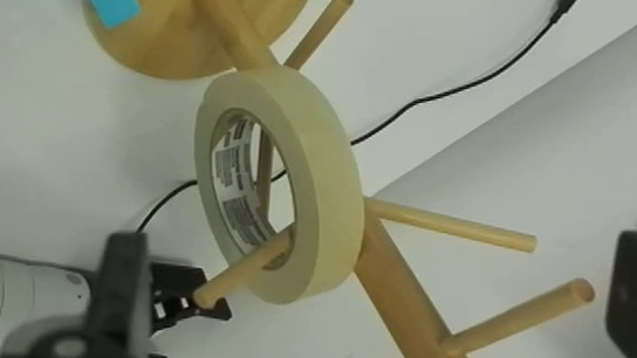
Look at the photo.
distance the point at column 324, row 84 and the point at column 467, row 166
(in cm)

about 20.8 centimetres

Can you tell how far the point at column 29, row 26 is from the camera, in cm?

about 53.2 centimetres

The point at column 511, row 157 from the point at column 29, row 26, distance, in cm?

about 47.6 centimetres

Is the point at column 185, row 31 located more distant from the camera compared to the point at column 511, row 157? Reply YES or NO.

NO

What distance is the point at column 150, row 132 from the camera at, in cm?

about 64.6 centimetres

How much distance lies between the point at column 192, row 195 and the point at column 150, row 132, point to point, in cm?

about 8.9 centimetres

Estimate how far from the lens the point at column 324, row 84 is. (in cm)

about 69.5 centimetres

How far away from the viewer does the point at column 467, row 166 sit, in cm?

about 84.0 centimetres

